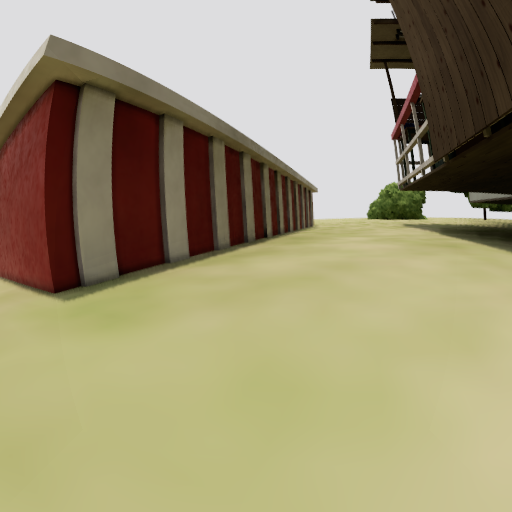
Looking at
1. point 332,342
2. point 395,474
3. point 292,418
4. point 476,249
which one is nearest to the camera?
point 395,474

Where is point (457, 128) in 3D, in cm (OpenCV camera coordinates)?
(123.8, -78.4, 109.4)

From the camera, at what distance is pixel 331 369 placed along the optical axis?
236 millimetres

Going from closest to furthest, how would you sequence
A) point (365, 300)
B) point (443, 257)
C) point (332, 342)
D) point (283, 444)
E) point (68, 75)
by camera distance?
point (283, 444), point (332, 342), point (365, 300), point (68, 75), point (443, 257)

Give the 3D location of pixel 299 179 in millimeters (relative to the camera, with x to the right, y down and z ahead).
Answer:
(563, -991, 3192)

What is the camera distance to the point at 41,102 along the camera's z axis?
0.526 metres

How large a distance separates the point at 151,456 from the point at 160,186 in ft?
3.382

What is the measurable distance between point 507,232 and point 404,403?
9.822ft

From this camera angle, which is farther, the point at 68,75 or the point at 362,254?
the point at 362,254

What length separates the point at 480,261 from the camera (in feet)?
2.099

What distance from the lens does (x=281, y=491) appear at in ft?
0.343

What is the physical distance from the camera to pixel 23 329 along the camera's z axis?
0.318 m

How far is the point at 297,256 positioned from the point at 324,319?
26.10 inches

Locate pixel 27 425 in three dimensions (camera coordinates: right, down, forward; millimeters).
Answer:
(-199, 147, 123)

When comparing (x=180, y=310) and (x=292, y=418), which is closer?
(x=292, y=418)

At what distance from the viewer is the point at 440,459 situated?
97 millimetres

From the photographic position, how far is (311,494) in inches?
3.92

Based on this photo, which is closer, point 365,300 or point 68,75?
point 365,300

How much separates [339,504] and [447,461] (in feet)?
0.254

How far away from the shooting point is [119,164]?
0.795m

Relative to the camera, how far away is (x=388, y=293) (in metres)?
0.457

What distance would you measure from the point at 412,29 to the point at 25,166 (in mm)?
2674

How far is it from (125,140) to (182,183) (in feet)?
1.154
